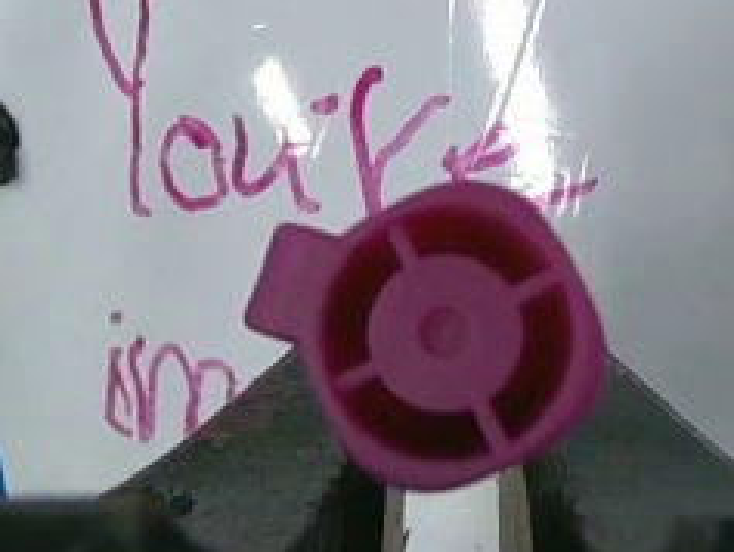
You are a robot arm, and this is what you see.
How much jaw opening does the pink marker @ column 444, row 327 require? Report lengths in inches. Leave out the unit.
0.6
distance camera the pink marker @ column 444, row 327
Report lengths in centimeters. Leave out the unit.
7.1
